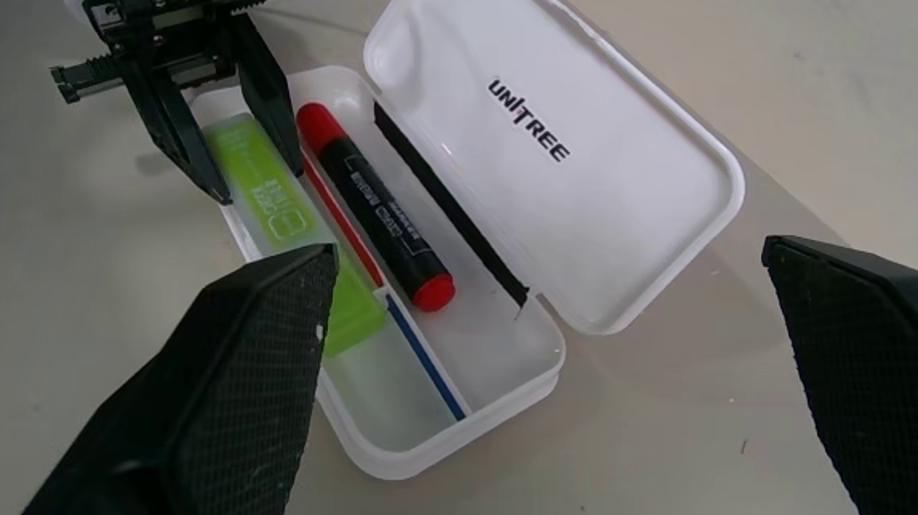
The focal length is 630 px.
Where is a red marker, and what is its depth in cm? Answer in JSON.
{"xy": [424, 279], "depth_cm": 23.2}
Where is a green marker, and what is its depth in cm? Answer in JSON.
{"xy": [275, 210], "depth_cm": 23.9}
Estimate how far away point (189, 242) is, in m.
0.241
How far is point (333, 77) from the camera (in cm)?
30.7
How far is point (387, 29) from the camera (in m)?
0.281
